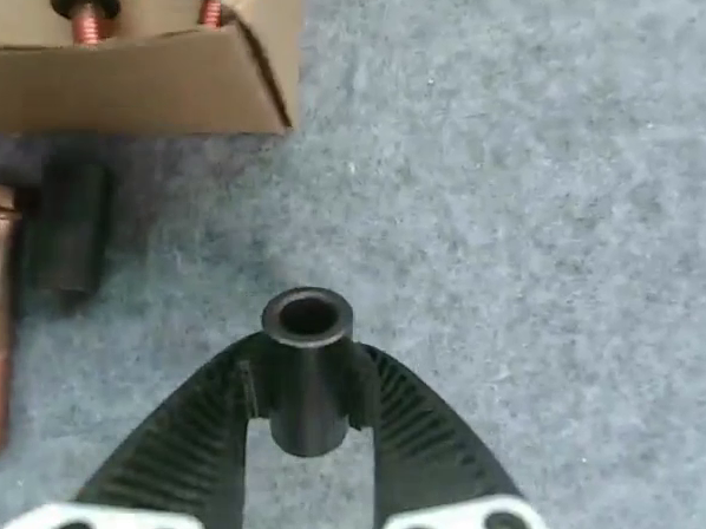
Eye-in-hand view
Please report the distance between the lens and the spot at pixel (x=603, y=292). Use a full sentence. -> The spot at pixel (x=603, y=292) lies at roughly 0.155 meters from the camera.
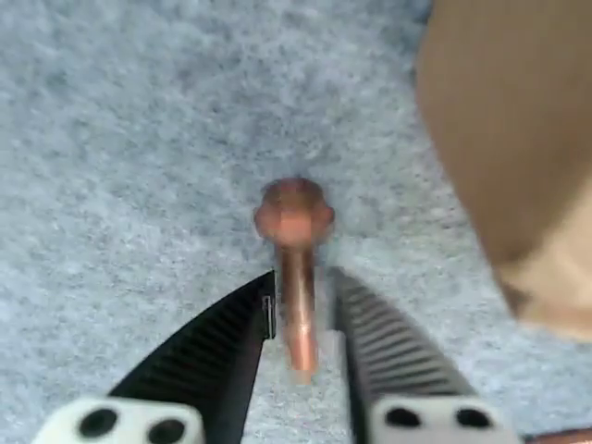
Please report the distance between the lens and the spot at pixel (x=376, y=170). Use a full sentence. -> The spot at pixel (x=376, y=170) lies at roughly 0.102 meters from the camera.
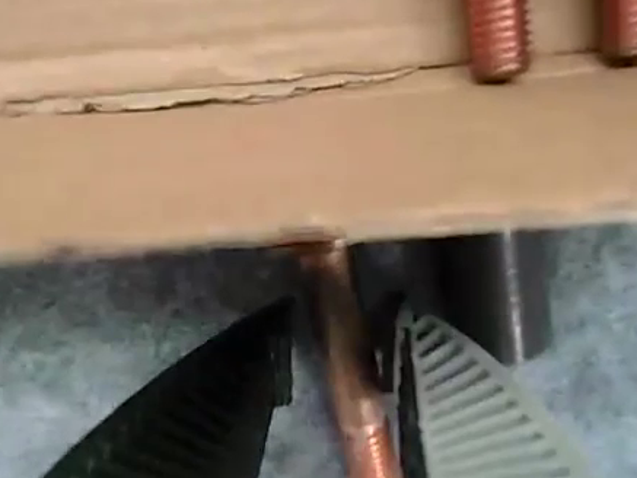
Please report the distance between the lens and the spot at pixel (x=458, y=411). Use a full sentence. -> The spot at pixel (x=458, y=411) lies at roughly 0.093 meters from the camera.
